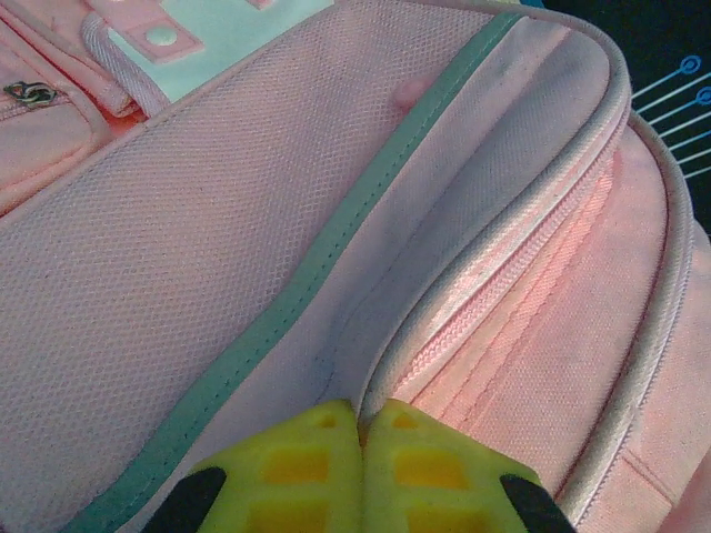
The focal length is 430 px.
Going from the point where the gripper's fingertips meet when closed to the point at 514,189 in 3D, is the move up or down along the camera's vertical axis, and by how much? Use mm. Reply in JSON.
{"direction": "up", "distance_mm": 53}

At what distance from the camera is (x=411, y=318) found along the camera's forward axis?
0.298ft

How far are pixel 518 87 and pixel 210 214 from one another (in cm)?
10.0

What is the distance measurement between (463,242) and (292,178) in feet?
0.204

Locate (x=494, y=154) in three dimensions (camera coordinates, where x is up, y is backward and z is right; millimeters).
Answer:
(30, -115, 37)

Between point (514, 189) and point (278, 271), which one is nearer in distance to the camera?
point (514, 189)

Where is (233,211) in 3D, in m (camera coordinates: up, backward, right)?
(0.017, -0.132, -0.037)

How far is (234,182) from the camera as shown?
0.136 metres

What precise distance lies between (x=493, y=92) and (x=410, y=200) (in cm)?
4.3

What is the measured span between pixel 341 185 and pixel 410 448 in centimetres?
8.4

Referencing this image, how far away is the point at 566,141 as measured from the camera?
0.111 m

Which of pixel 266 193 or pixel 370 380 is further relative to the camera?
pixel 266 193

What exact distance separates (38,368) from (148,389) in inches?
1.07

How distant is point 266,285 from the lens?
4.86 inches

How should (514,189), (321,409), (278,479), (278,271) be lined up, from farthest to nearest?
(278,271) > (514,189) > (321,409) > (278,479)

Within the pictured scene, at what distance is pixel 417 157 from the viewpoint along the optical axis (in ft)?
0.419

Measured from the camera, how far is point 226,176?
0.446 feet

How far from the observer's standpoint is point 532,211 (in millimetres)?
101

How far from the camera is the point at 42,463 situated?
0.101m

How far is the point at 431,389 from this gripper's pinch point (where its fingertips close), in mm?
18

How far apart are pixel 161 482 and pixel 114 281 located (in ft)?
0.176

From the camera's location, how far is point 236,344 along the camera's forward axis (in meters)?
0.116

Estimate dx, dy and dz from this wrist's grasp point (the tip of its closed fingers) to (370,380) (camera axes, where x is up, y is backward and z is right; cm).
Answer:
(1.1, 0.5, 0.2)

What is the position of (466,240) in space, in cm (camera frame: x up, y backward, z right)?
(0.6, -9.9, 2.5)

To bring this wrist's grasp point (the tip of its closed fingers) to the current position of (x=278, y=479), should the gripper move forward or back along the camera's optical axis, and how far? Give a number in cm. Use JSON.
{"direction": "back", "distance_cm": 3.0}

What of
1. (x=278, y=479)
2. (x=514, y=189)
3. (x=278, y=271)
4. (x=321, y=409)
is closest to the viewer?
(x=278, y=479)

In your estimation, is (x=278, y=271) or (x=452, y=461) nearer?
(x=452, y=461)
